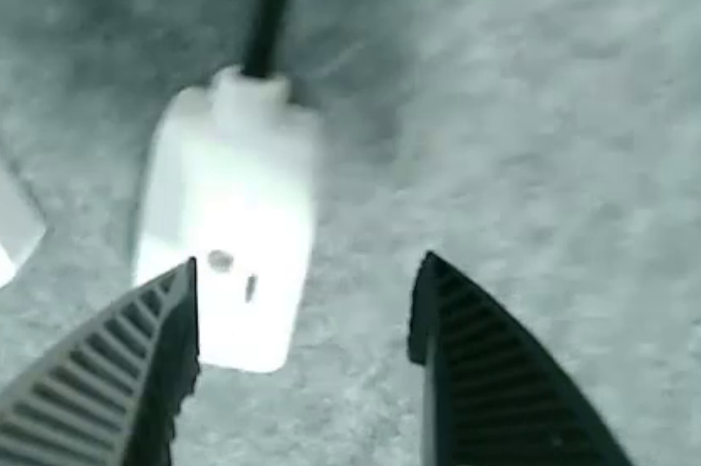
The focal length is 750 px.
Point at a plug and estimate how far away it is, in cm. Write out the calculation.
Pixel: (230, 190)
Edges: (143, 202), (313, 232)
Size in the image = √((313 − 143)² + (232 − 202)²) = 173 px
Real size ≈ 3.2 cm
Distance from the camera = focal length × real size ÷ size in the image = 750 × 3.2 ÷ 173 = 13.9 cm
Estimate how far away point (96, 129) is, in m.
0.15
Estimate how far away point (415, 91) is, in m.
0.14
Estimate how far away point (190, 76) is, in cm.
14.2
